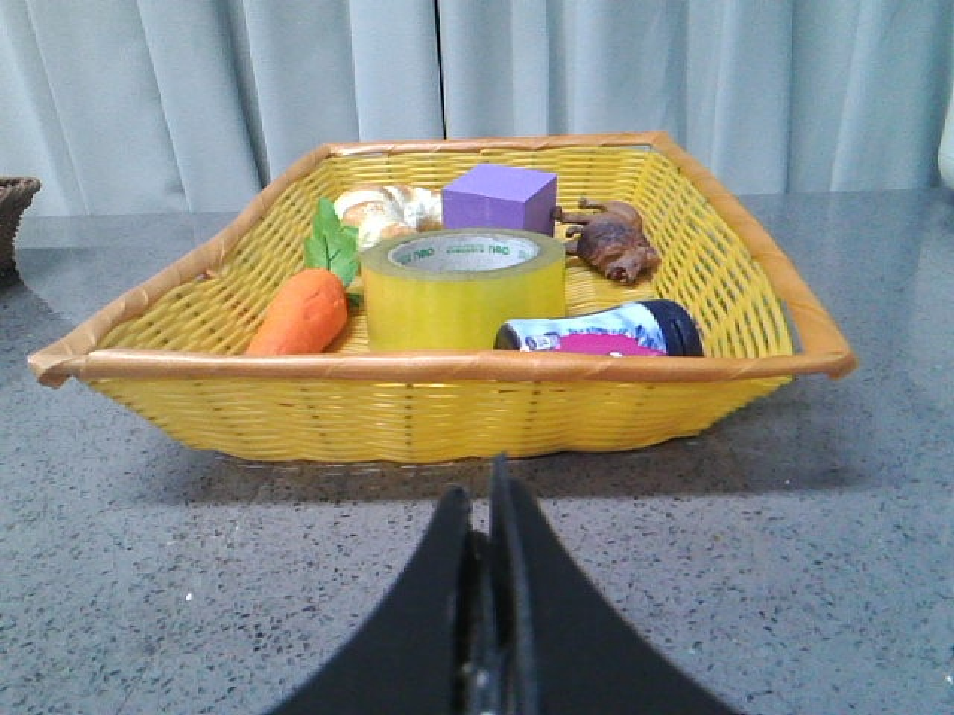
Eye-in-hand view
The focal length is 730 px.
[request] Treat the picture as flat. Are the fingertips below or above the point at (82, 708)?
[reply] In the picture, the fingertips are above the point at (82, 708).
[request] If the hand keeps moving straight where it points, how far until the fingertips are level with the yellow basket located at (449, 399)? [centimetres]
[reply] Looks like 14.1 centimetres.
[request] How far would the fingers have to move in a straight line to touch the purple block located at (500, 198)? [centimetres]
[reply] Around 37.0 centimetres, I'd say.
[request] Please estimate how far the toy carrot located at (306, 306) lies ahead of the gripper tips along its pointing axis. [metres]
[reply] 0.270 metres from the fingertips.
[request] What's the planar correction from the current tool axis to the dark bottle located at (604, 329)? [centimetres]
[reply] Shift 4.9 centimetres right and 3.0 centimetres down.
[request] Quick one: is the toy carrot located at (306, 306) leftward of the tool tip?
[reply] Yep
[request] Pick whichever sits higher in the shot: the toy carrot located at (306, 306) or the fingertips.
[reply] The toy carrot located at (306, 306) is higher in the shot.
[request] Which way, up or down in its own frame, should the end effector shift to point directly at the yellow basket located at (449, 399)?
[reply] Move the gripper down.
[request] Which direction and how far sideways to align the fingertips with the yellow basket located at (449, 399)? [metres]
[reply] I'd say 0.012 metres left.
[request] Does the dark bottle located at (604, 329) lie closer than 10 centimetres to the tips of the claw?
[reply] Nope
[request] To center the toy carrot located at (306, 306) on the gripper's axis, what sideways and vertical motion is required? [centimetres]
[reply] It's 9.2 centimetres left and 4.8 centimetres down in the gripper's frame.
